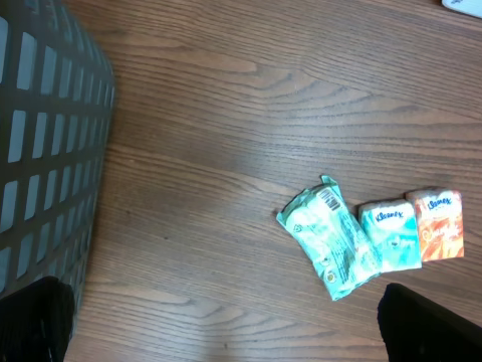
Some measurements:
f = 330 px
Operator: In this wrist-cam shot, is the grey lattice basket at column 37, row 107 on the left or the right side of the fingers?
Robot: Left
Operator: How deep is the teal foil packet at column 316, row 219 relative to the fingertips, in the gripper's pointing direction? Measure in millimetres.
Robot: Around 233 mm
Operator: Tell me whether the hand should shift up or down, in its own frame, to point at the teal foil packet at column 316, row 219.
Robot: Down
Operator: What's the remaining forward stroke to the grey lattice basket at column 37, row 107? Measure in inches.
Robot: Around 4.0 in
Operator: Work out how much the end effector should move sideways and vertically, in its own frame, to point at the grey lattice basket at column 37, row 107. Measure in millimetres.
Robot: Left: 98 mm, up: 32 mm
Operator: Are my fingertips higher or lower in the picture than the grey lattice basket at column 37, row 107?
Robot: Lower
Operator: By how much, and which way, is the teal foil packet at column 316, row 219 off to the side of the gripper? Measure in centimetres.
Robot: Right: 10.2 cm
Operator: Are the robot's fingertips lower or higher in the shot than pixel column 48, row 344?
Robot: Higher
